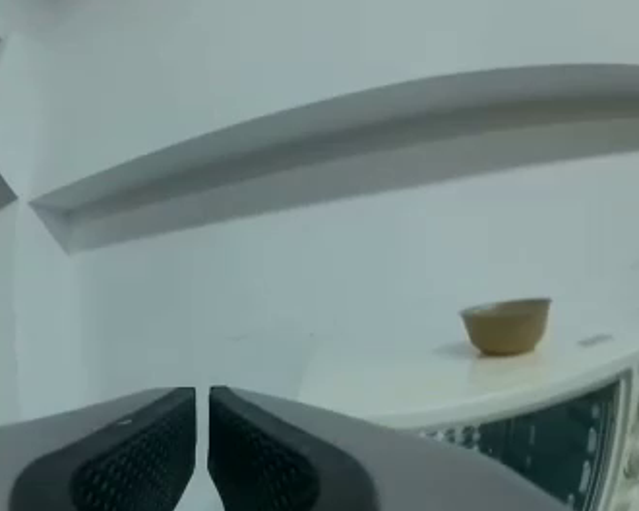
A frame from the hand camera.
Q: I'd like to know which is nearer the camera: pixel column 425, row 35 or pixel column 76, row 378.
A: pixel column 425, row 35
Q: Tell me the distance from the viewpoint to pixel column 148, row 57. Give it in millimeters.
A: 575 millimeters
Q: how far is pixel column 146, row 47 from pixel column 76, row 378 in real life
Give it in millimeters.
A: 1005 millimeters
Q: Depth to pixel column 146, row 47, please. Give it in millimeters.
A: 580 millimeters
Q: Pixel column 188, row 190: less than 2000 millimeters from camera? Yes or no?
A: yes
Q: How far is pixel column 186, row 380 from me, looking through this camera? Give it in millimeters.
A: 627 millimeters
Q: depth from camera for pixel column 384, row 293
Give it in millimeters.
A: 635 millimeters
